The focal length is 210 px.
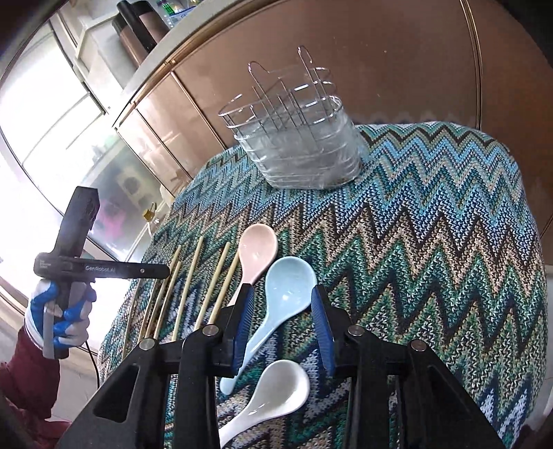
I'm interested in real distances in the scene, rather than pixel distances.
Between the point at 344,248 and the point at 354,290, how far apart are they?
0.145 ft

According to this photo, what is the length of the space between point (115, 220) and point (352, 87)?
88.41 inches

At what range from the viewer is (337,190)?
0.251 metres

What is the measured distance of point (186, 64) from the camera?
0.310 metres

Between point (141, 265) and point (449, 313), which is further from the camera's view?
point (141, 265)

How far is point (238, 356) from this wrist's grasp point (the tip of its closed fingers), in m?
0.061

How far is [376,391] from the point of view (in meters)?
0.047

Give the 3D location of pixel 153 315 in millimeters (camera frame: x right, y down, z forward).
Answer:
(-188, 117, 256)

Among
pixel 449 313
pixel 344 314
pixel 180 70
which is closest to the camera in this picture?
pixel 344 314

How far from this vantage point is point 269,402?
13.6 centimetres

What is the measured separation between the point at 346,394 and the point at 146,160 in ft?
3.220

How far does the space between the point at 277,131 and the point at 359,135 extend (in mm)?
153

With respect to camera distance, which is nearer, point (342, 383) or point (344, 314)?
point (344, 314)

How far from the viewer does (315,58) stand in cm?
24.7

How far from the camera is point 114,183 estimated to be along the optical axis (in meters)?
1.572

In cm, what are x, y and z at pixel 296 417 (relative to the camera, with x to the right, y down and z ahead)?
(1.2, 14.6, 12.3)

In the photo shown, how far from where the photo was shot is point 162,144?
59.8cm

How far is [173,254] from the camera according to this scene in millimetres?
324

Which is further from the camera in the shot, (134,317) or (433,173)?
(134,317)

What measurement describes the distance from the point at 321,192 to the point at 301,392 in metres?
0.220

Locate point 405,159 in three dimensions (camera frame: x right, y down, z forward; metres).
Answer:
(0.152, -0.093, 0.218)

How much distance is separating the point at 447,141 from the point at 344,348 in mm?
295

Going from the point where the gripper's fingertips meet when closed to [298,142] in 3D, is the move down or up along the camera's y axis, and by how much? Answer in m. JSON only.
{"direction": "up", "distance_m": 0.134}

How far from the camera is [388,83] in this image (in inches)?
9.22

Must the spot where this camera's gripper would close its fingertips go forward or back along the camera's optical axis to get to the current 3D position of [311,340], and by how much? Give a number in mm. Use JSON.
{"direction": "forward", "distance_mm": 32}

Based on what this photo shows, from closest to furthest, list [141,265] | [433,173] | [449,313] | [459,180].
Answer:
1. [449,313]
2. [459,180]
3. [433,173]
4. [141,265]

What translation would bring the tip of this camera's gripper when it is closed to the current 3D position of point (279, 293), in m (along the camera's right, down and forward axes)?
(-0.003, 0.016, 0.060)
